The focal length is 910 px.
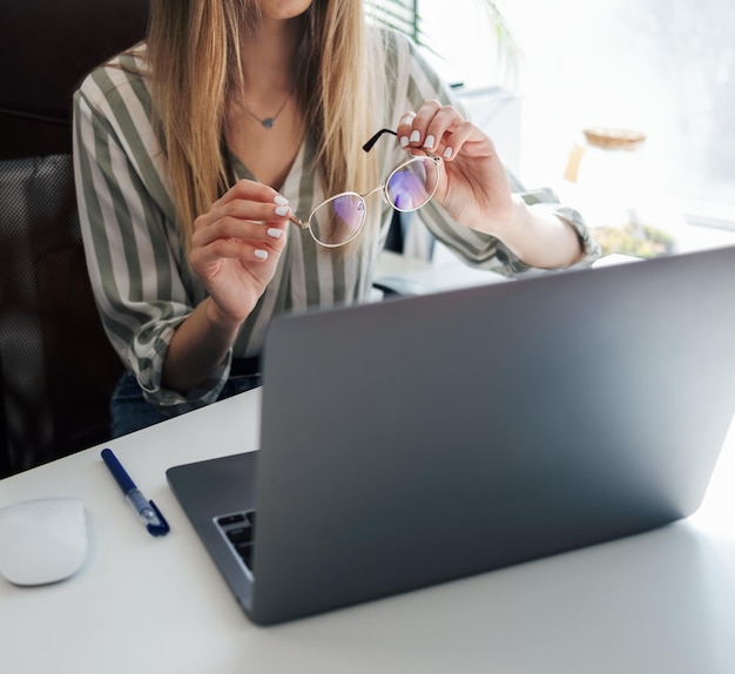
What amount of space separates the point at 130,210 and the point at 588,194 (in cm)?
133

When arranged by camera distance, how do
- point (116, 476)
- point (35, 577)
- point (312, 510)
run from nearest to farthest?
point (312, 510) → point (35, 577) → point (116, 476)

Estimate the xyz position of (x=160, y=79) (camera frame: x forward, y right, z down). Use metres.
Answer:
(1.06, -0.24, -0.30)

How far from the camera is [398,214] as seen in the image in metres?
2.12

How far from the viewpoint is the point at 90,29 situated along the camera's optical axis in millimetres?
1094

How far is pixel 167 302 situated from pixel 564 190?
143 cm

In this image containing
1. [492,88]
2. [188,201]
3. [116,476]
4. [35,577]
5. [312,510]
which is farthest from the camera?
[492,88]

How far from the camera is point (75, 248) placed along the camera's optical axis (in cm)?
112

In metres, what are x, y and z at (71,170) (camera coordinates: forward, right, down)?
(1.10, -0.36, -0.20)

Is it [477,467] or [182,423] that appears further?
[182,423]

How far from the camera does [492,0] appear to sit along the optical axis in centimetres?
207

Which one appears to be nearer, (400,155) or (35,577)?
(35,577)

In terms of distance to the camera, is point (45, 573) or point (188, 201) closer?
point (45, 573)

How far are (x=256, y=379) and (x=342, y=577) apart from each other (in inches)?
22.9

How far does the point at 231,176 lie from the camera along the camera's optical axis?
113cm

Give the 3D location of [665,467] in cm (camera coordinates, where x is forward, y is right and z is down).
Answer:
(62, 20, 9)

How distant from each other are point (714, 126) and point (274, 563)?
6.65 feet

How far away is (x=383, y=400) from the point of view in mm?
488

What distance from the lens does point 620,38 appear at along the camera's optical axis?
231cm

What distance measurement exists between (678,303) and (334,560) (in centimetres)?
25

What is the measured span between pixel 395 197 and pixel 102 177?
1.15ft

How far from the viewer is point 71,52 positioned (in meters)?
1.09

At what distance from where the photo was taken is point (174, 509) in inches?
26.7
